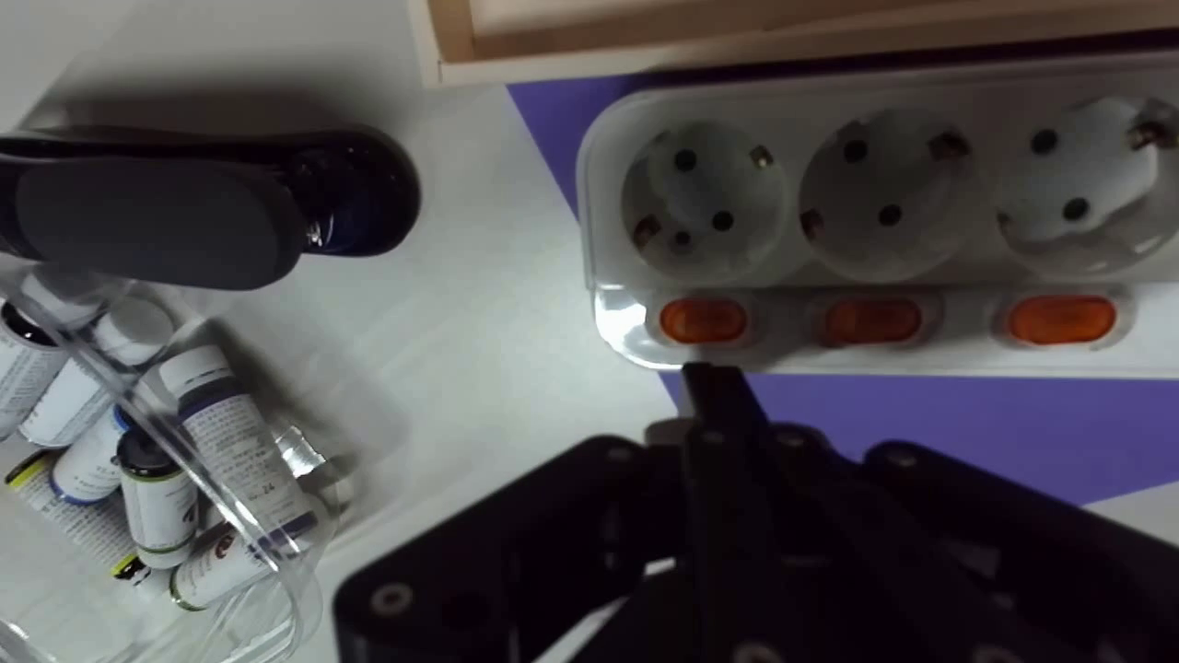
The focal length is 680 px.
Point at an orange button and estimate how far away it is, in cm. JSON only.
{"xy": [697, 320], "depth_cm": 17.7}
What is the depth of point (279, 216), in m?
0.169
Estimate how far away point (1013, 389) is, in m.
0.207
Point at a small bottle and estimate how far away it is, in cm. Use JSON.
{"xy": [133, 330], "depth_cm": 24.2}
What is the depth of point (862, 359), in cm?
17.3
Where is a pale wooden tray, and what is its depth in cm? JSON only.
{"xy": [489, 40], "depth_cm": 19.0}
